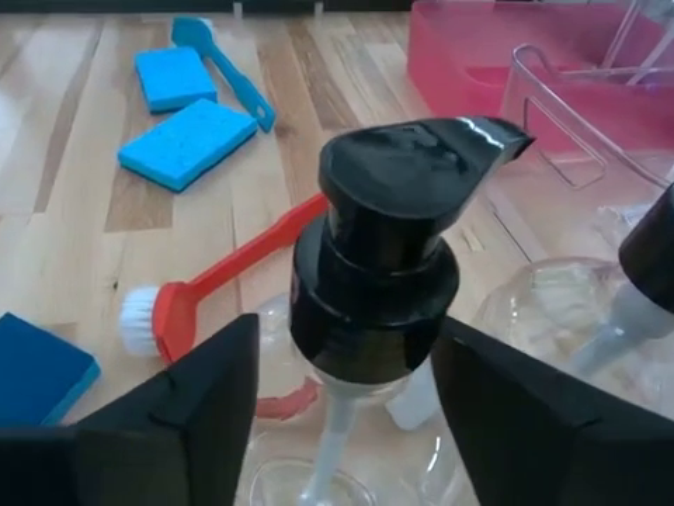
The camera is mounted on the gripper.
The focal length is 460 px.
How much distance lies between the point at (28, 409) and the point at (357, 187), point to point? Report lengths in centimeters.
21.0

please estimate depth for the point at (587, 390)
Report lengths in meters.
0.071

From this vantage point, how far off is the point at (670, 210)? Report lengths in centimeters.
10.2

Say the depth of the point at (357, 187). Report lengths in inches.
2.8

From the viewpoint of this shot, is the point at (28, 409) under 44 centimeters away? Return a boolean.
True

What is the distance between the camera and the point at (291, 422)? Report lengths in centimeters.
22.0

